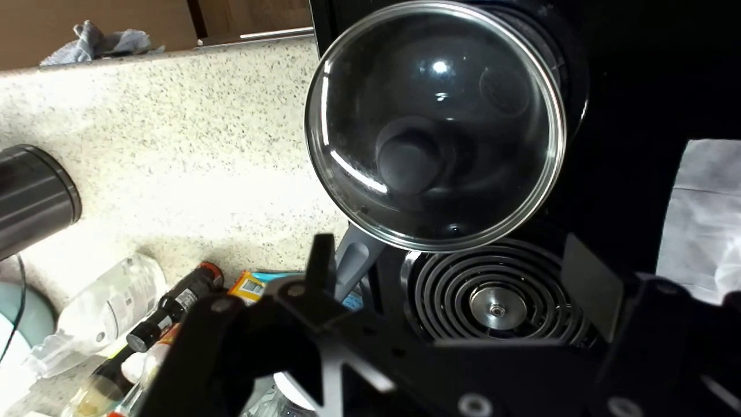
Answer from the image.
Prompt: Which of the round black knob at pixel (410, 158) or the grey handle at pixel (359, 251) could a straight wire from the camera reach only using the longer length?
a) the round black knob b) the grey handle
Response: b

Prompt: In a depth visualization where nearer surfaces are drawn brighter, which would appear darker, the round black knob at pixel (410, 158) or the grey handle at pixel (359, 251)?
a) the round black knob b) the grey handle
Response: b

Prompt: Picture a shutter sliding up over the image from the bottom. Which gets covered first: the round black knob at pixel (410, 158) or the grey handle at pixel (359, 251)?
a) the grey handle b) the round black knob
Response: a

